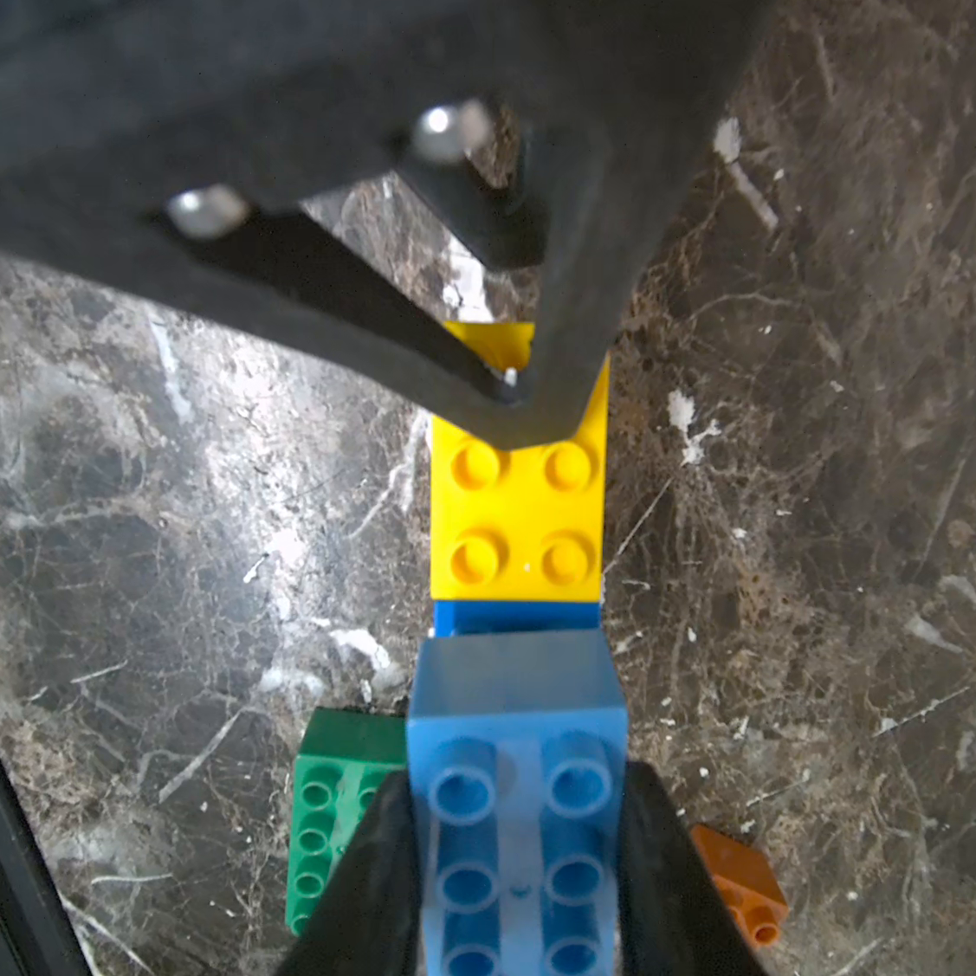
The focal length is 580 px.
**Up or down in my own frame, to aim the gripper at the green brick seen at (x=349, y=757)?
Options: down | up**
down

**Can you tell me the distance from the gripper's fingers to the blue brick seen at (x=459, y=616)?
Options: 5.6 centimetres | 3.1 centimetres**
3.1 centimetres

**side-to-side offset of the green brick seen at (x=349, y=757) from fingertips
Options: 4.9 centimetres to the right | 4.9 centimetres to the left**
4.9 centimetres to the left

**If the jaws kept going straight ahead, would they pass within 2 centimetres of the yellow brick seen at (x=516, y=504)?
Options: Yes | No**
No

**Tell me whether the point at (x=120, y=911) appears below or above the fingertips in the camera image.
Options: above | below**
below

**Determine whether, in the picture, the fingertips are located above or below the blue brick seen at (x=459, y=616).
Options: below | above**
below

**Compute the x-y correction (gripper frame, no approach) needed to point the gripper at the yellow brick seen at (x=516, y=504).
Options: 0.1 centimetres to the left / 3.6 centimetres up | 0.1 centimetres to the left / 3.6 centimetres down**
0.1 centimetres to the left / 3.6 centimetres up

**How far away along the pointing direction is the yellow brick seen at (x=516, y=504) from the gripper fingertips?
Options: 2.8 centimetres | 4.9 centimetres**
2.8 centimetres

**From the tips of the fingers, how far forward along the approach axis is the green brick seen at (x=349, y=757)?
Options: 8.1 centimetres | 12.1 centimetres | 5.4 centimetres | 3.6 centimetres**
5.4 centimetres

